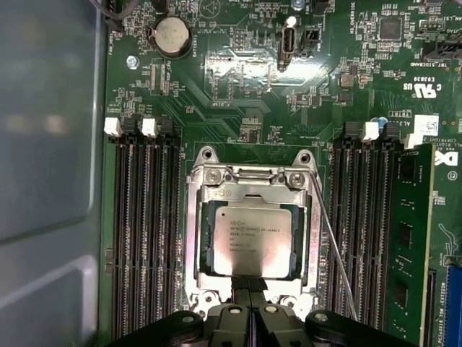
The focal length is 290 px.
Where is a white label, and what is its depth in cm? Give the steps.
Location: (426, 123)
Endpoints: (414, 125), (437, 125)
Size in the image = 437 − 414 = 23 px
True size ≈ 1.3 cm
Distance = focal length × true size / size in the image = 290 × 1.3 / 23 = 16.4 cm
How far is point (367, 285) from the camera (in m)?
0.16
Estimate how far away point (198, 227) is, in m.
0.17
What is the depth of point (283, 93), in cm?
16.3
